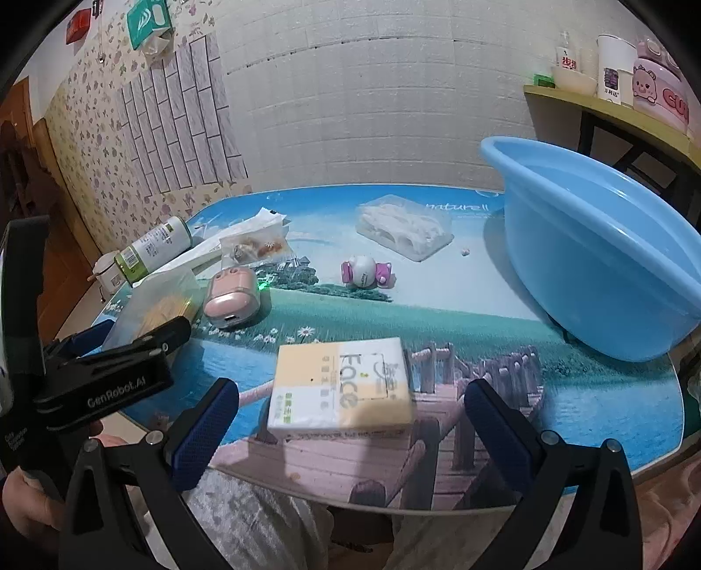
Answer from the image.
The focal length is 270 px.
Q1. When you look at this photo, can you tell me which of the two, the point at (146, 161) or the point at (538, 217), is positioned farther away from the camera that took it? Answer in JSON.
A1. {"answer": "point at (146, 161)"}

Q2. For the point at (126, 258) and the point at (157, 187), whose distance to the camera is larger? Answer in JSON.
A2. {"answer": "point at (157, 187)"}

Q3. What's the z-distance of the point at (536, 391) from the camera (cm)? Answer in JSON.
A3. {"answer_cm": 11.8}

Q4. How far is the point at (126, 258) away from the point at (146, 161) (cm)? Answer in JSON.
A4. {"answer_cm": 107.3}

